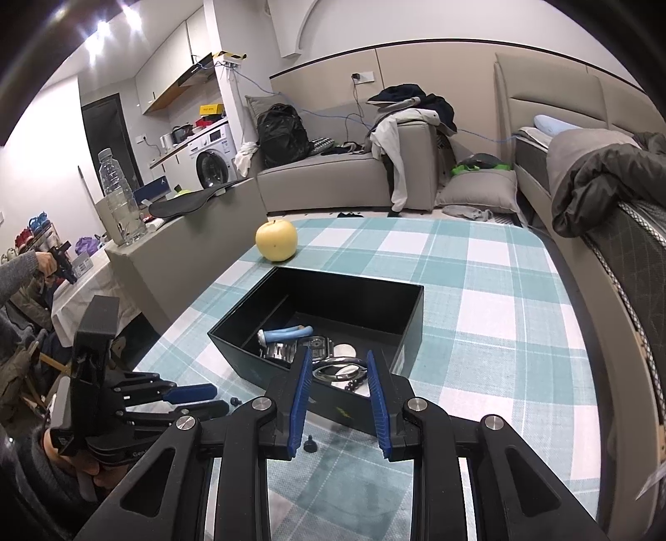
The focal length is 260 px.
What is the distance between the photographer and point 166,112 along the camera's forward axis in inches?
88.12

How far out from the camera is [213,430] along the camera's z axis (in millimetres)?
67

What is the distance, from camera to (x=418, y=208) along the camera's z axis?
1.321 metres

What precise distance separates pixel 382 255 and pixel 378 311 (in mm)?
170

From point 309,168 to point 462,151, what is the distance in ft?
3.635

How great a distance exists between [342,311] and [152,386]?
226 millimetres

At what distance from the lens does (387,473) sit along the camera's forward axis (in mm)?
160

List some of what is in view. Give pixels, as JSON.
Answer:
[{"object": "black box", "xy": [410, 308]}]

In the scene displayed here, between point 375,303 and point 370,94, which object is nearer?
point 375,303

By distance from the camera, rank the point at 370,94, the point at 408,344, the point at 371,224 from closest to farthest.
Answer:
the point at 408,344 → the point at 371,224 → the point at 370,94

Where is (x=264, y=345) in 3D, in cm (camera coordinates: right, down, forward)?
(-7.9, 5.9, 25.3)

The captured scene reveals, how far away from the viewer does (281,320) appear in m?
0.309

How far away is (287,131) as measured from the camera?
143.5cm

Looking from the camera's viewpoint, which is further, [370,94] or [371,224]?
[370,94]

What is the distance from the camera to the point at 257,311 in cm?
27.6

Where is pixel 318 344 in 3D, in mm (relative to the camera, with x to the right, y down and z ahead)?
(-24, 58, 260)

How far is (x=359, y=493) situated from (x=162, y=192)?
5.754 feet

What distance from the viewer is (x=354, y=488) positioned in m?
0.154
